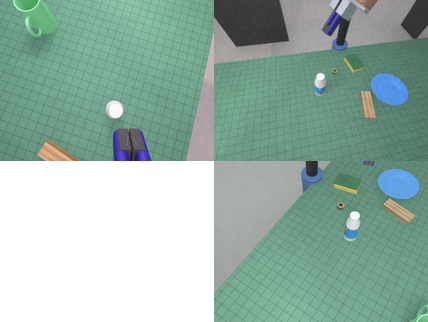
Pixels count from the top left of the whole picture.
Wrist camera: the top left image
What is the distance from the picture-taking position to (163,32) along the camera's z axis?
17.66 inches

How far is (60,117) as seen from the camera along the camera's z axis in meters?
0.402

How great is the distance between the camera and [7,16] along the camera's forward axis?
1.482 feet

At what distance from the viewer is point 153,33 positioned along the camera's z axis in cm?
44.8

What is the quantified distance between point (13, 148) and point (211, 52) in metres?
1.585

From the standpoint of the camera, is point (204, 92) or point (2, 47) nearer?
point (2, 47)

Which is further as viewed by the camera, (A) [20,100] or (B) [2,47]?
(B) [2,47]

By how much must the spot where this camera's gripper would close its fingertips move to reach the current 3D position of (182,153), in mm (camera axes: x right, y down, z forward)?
(208, 171, 284)

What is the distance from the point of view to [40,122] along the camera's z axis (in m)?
0.399

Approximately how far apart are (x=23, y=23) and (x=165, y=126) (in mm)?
577

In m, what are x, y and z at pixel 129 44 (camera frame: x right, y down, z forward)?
(0.076, -0.122, 0.441)

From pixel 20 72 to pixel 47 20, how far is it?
0.607 feet

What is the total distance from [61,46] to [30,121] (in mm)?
254

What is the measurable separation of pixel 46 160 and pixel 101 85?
10.28 inches

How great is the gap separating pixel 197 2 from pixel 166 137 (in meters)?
0.477

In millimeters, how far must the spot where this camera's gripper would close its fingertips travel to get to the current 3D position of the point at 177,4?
534

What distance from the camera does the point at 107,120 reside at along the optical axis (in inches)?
15.84

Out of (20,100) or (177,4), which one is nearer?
(20,100)

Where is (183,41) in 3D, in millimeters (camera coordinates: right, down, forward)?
(259, -132, 444)

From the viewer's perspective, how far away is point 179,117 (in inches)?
15.95

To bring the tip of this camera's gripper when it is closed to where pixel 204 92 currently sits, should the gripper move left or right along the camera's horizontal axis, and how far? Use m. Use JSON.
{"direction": "right", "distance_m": 0.856}

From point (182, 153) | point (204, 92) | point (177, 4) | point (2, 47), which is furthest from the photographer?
point (204, 92)

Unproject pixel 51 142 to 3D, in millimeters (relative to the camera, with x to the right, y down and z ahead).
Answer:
(-165, 182, 386)

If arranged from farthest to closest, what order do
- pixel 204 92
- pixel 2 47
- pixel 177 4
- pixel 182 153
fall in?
pixel 204 92, pixel 177 4, pixel 2 47, pixel 182 153

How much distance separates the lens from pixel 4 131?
394 mm

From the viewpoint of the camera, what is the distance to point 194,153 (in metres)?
1.090

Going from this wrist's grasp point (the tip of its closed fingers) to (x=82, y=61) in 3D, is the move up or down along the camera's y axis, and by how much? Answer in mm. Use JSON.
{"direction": "up", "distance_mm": 111}
